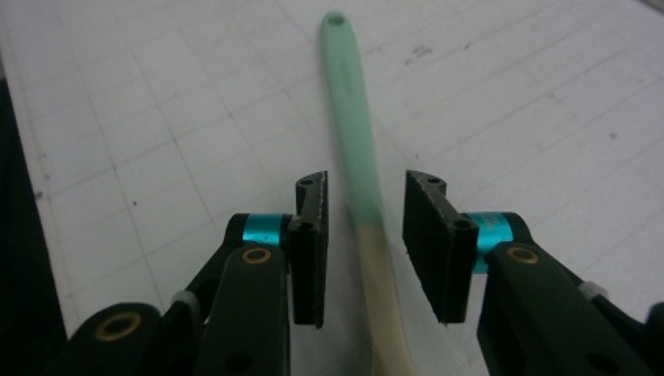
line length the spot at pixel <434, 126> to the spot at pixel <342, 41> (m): 0.059
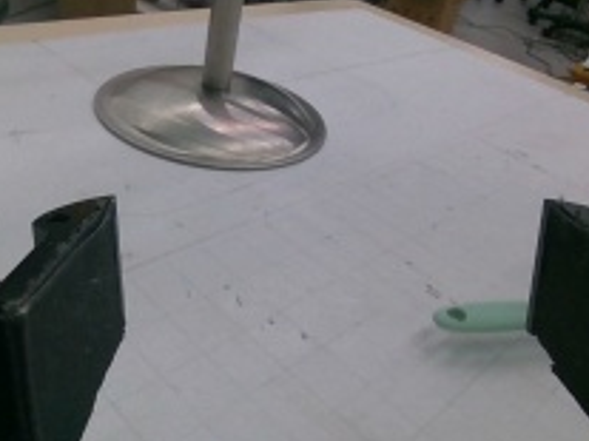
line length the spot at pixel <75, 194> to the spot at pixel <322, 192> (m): 0.132
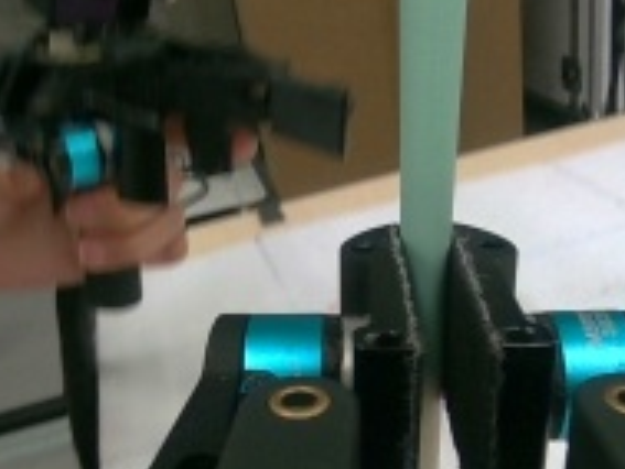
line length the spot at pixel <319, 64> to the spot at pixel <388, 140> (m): 0.289
